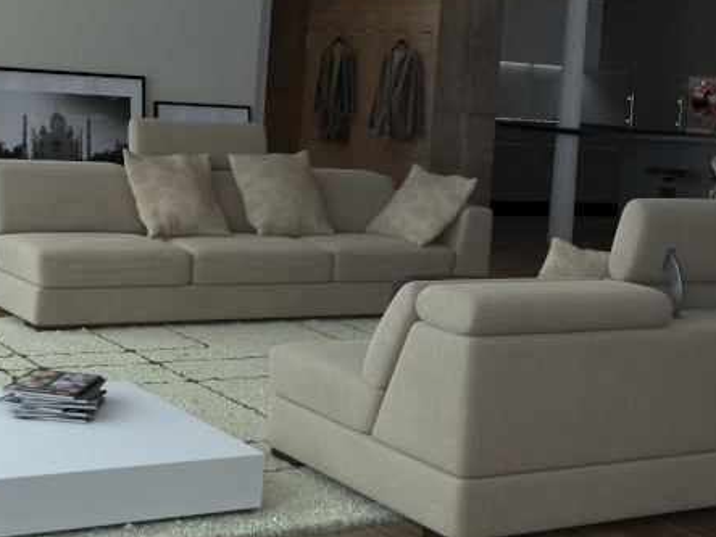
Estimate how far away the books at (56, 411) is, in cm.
432.3
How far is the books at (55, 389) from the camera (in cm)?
432.5
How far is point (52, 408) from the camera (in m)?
4.32
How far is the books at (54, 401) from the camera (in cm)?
432.3
